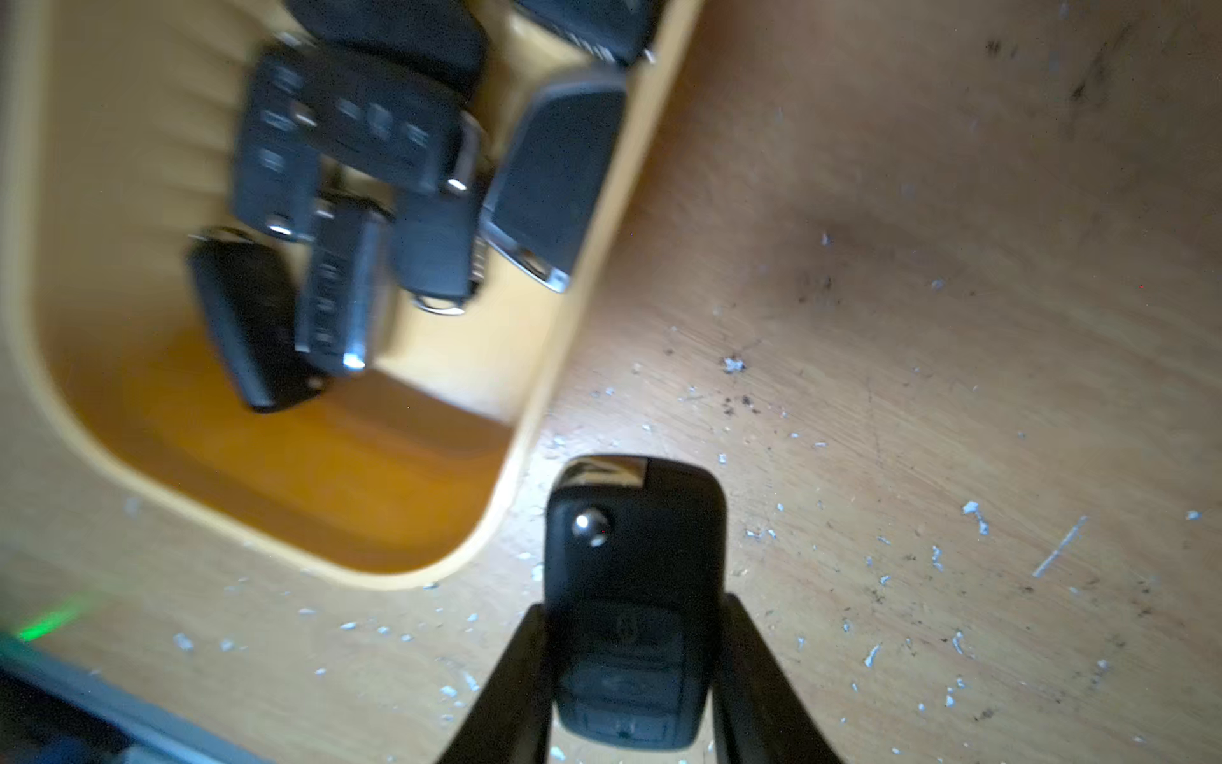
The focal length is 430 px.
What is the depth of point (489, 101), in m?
0.164
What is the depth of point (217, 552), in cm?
22.2
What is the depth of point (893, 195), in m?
0.162
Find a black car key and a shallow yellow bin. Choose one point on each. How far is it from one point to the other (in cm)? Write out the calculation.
Black car key: pixel (634, 552), depth ≈ 7.4 cm
Shallow yellow bin: pixel (366, 484), depth ≈ 16.8 cm
Offset across the image ≈ 10.3 cm
Depth offset = 16.8 - 7.4 = 9.4 cm
Total distance = √(offset across the image² + depth offset²) = √(10.3² + 9.4²) = 13.9 cm
